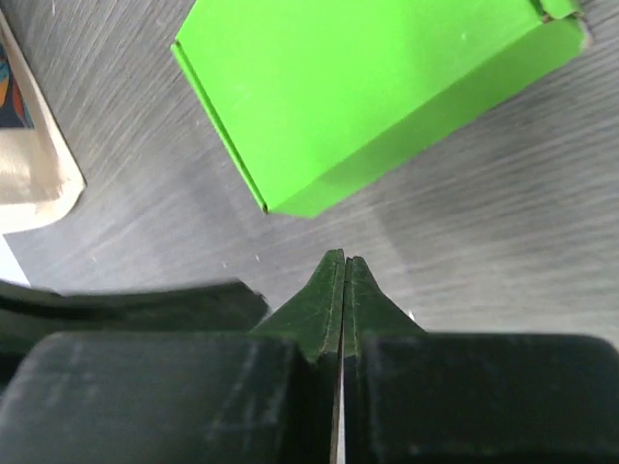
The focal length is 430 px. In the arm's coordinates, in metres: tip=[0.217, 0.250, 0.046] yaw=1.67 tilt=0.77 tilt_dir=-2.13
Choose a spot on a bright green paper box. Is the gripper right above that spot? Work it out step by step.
Bright green paper box: at (330, 66)
Spot straight below the gripper: (395, 232)
Offset right in the picture ≈ -0.011 m
Offset up in the picture ≈ 0.065 m
Picture right, in the arm's axes = (cos(yaw), sin(yaw)) = (cos(1.67), sin(1.67)) = (-0.099, 0.995)
Picture up, in the arm's axes = (-sin(yaw), cos(yaw)) = (-0.995, -0.099)
Move = offset right × picture right + offset up × picture up = -0.011 × (-0.099, 0.995) + 0.065 × (-0.995, -0.099) = (-0.064, -0.017) m
New position = tip + move = (0.217, 0.250) + (-0.064, -0.017) = (0.153, 0.233) m
Distance to move = √((-0.064)² + (-0.017)²) = 0.066 m
Lined up (within 0.02 m)? 0.066 ≥ 0.02, so no
